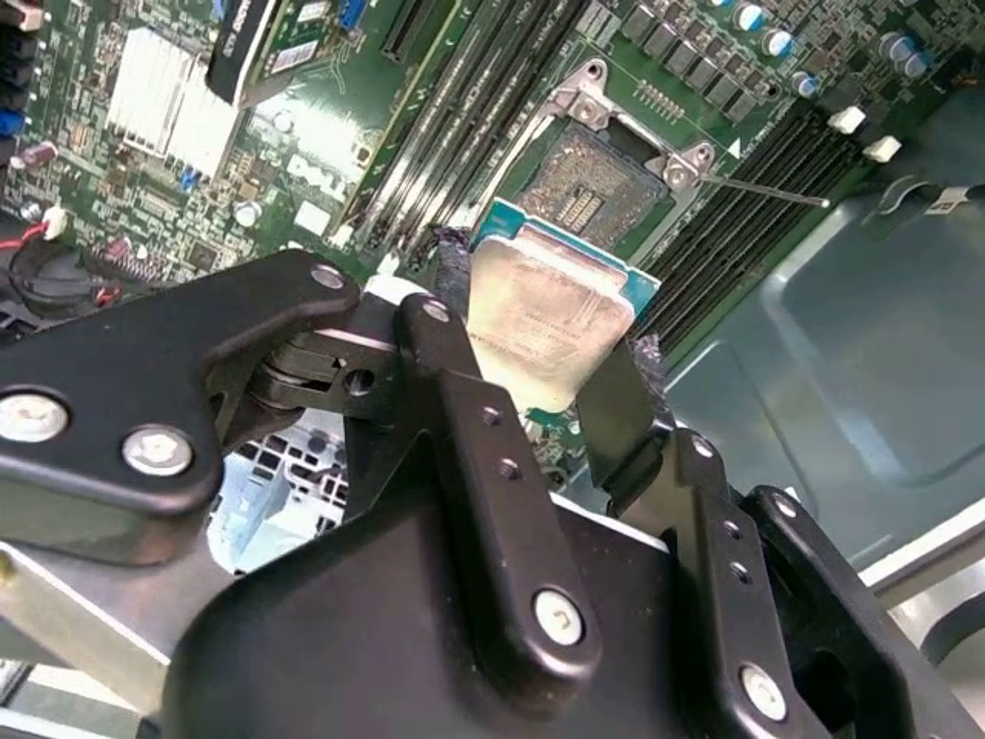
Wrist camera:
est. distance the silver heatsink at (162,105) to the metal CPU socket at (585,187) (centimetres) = 17.0
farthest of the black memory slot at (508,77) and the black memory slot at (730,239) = black memory slot at (730,239)
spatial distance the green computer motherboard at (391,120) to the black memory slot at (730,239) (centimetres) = 15.3
